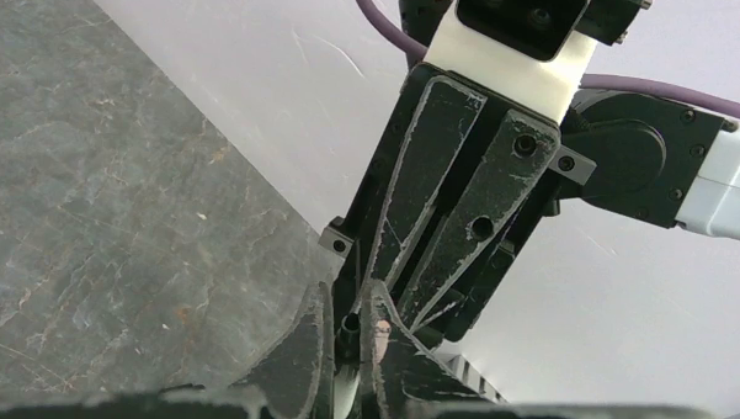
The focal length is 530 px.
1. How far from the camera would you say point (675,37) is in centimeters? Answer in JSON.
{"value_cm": 53.8}
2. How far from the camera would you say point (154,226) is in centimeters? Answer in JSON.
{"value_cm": 45.0}
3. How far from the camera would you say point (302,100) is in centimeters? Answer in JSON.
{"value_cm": 64.7}
